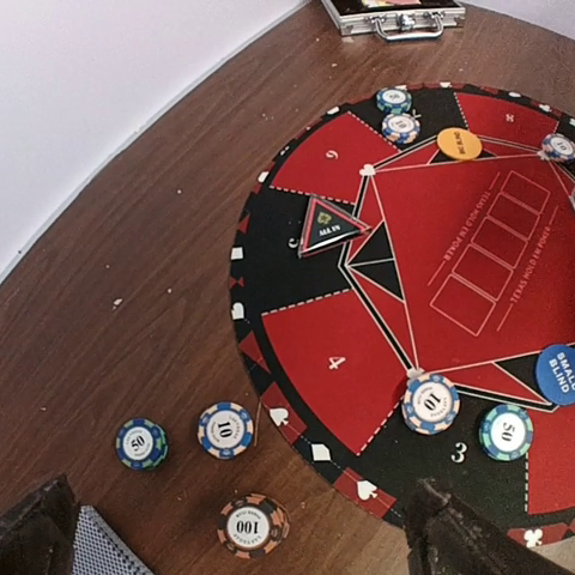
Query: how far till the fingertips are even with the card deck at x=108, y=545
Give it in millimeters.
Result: 93 mm
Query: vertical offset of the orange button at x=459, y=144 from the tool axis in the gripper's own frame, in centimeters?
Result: Up by 8.7 cm
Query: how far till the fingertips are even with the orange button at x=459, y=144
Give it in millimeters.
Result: 326 mm
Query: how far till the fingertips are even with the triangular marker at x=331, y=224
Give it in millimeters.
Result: 285 mm
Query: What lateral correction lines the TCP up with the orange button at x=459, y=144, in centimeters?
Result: Right by 22.5 cm
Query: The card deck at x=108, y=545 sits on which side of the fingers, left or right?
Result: Left
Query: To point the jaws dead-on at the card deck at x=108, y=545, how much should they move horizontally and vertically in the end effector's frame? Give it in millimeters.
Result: Left by 99 mm, then down by 189 mm
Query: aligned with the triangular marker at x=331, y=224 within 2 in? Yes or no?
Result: No
